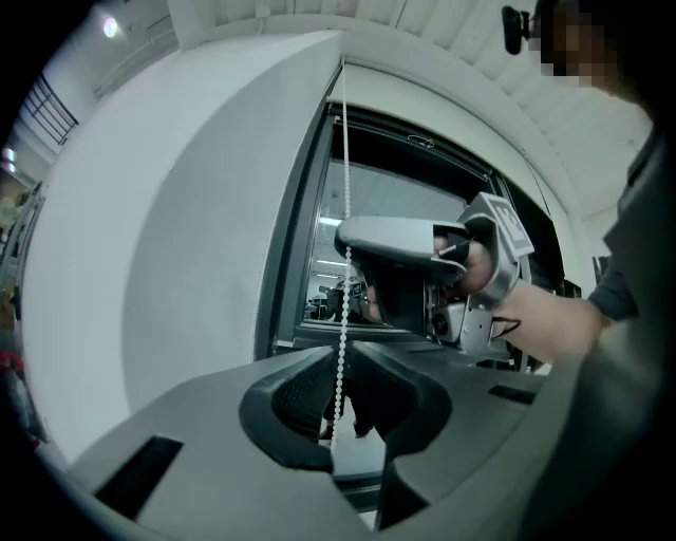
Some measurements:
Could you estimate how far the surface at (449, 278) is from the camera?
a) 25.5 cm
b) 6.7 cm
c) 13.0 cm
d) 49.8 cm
c)
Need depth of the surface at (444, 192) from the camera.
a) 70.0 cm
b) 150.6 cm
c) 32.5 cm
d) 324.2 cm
a)
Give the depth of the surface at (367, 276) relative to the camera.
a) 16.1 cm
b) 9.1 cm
a)
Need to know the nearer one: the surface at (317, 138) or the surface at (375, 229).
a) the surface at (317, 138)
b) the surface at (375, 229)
b)
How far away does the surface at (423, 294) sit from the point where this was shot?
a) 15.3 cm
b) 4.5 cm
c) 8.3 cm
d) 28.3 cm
a)
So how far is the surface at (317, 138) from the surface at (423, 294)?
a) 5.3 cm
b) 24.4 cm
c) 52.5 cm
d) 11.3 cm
c)
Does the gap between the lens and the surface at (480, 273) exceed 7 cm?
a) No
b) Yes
b)
